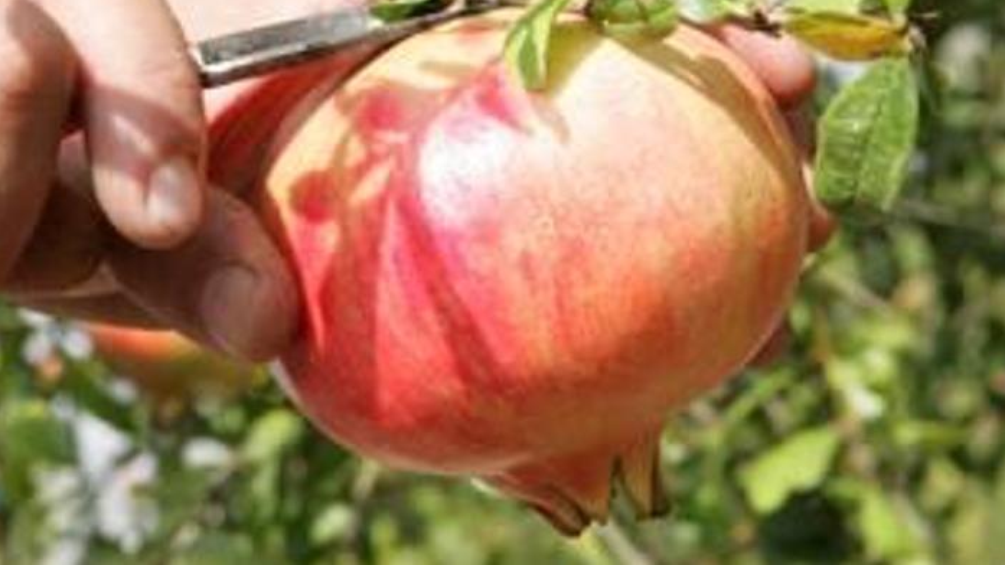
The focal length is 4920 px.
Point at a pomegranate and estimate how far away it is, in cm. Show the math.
Location: (522, 251)
Endpoints: (284, 247), (805, 251)
Apparent size = √((805 - 284)² + (251 - 247)²) = 521 px
True size ≈ 8.8 cm
Depth = focal length · true size / apparent size = 4920 · 8.8 / 521 = 83.1 cm
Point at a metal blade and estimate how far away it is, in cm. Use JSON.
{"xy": [328, 38], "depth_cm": 85.3}
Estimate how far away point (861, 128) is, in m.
0.793
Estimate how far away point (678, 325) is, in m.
0.820
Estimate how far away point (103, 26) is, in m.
0.808
